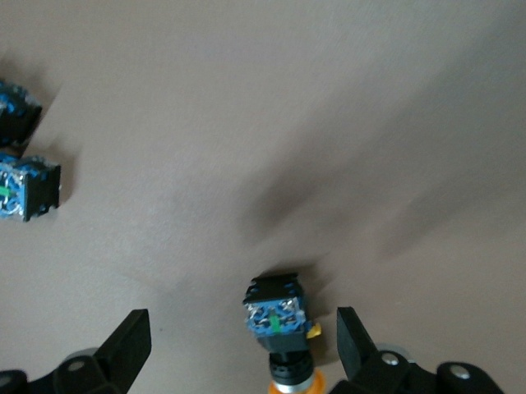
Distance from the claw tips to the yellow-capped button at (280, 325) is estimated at 4cm.
